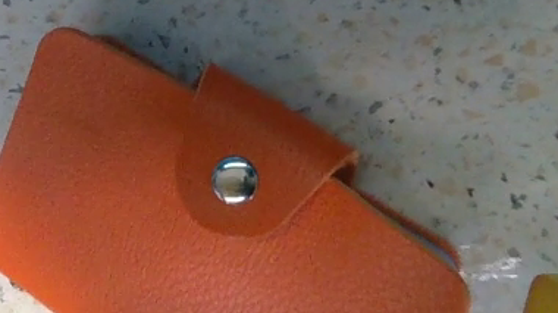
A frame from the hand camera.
**Question:** Is the wallet at (193, 225) within 10 millimetres of the gripper's fingertips in a straight line? Format: JSON
**Answer:** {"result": false}

**Question:** If the gripper's fingertips can travel only 10 millimetres, is the small metal stud at (235, 181) within reach? Format: JSON
**Answer:** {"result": false}

